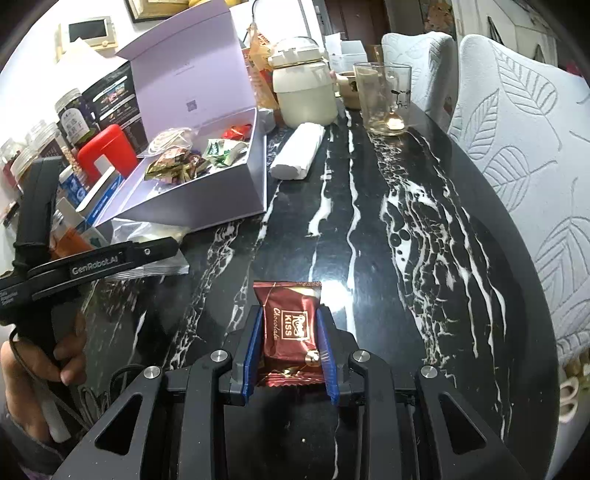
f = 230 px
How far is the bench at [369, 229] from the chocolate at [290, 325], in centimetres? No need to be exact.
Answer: 11 cm
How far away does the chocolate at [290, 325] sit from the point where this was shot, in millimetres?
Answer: 109 mm
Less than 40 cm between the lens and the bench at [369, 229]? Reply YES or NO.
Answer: YES
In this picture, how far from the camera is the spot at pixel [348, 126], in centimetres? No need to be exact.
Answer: 33 cm
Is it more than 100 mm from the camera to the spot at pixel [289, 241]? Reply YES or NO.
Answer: YES
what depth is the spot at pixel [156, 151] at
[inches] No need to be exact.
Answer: 10 in
